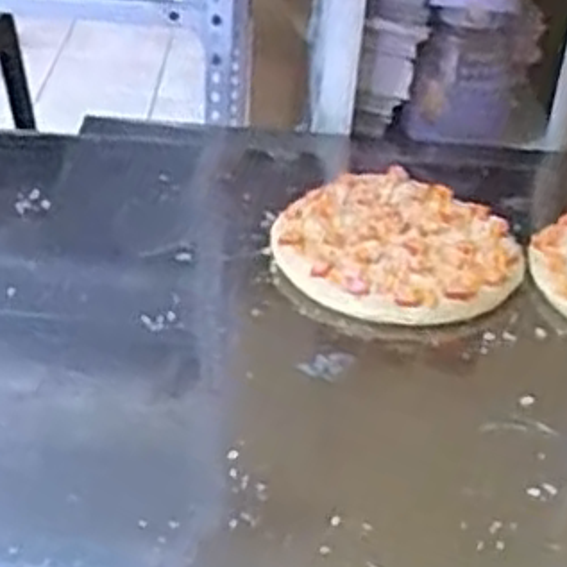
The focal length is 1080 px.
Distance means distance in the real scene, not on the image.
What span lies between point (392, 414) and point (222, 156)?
43.2cm

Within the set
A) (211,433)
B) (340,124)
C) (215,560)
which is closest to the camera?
(215,560)

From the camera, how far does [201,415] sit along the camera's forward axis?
0.733 meters

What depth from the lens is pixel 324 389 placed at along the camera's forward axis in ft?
2.488

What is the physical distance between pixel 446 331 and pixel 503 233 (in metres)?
0.128

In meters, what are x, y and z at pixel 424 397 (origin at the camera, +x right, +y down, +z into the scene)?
(0.101, 0.081, 0.762)

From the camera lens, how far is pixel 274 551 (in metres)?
0.628

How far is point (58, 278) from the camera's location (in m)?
0.881

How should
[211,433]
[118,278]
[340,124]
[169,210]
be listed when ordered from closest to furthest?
[211,433] → [118,278] → [169,210] → [340,124]

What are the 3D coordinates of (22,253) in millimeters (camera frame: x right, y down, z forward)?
(-212, -24, 896)

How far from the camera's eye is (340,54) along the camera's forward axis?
1187mm

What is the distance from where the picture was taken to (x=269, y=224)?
37.17 inches

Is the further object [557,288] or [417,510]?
[557,288]

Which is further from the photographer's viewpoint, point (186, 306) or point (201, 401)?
point (186, 306)

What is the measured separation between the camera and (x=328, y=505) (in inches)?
25.99

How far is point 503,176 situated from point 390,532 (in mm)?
491

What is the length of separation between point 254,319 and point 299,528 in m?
0.224

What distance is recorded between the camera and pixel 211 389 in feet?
2.488

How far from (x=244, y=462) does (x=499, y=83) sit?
2.269 ft

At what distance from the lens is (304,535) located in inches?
25.19

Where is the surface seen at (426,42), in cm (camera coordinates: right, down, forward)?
(14.6, -24.6, 111.2)

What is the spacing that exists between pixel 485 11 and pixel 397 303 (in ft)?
1.442

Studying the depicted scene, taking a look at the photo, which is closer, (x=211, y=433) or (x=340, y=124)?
(x=211, y=433)
